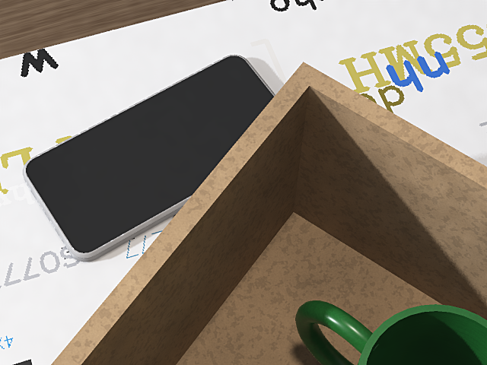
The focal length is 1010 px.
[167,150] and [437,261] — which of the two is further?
[167,150]

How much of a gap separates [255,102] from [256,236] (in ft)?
0.318

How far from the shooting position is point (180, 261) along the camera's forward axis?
0.406 meters

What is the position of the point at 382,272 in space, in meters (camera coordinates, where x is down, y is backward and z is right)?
(0.046, -0.515, 0.071)

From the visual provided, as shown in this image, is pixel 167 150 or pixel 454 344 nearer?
pixel 454 344

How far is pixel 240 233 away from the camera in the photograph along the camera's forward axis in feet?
1.516

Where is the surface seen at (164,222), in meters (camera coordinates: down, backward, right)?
(0.021, -0.531, -0.041)

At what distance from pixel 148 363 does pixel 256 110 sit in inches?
6.69

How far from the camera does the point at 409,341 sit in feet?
1.465

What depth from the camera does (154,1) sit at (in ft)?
5.846

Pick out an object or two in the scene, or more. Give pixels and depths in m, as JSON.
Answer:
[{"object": "phone", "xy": [144, 157], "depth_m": 0.540}]

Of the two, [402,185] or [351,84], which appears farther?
[351,84]

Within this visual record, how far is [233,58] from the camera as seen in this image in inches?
22.53

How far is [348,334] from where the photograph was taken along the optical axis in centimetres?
42.3

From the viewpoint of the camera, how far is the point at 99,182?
53.2 cm

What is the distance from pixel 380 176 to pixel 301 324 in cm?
7.5

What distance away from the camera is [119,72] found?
576mm

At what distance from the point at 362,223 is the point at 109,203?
0.435 ft
